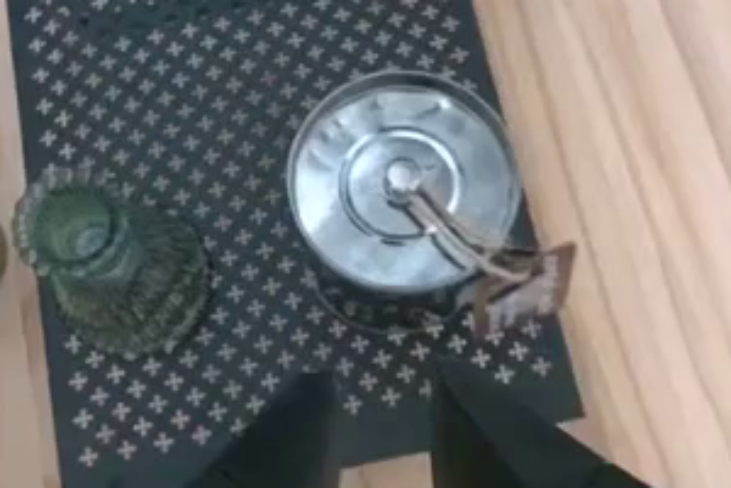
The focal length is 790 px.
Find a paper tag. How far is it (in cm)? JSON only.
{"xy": [510, 301], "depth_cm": 26.3}
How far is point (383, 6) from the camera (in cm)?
36.9
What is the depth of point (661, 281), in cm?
46.9
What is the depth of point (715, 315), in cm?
46.2
